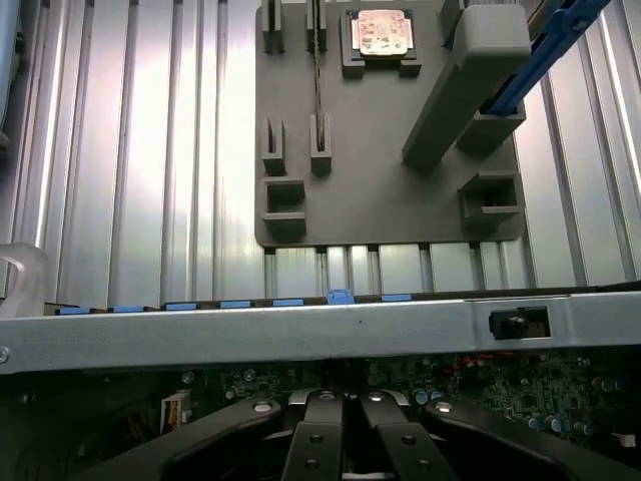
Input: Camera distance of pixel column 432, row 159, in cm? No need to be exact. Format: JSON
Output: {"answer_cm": 31}
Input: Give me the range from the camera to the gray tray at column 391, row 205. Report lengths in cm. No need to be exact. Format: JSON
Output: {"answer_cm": 31}
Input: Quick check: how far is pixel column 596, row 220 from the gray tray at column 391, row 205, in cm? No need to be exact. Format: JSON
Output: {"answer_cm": 17}
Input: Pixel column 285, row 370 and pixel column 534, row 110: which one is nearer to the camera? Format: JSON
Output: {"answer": "pixel column 285, row 370"}
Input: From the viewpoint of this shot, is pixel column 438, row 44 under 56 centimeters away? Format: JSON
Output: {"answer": true}
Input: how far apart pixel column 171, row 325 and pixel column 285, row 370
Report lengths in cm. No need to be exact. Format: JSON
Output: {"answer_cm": 16}
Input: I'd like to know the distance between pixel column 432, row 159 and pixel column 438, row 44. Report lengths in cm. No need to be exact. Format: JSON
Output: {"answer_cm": 12}
